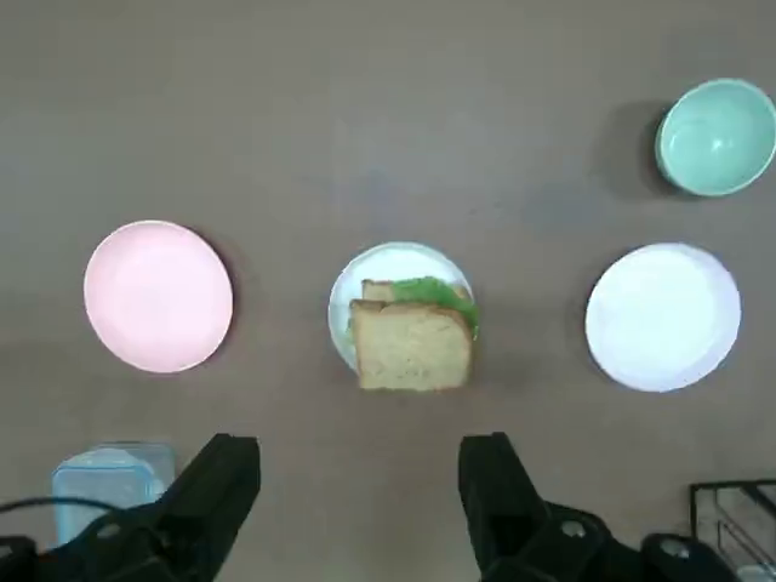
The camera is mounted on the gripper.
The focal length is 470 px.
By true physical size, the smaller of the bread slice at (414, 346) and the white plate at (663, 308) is the bread slice.
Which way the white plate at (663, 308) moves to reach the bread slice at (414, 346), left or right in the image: left.
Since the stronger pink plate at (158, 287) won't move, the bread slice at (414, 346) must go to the left in the image to meet it.
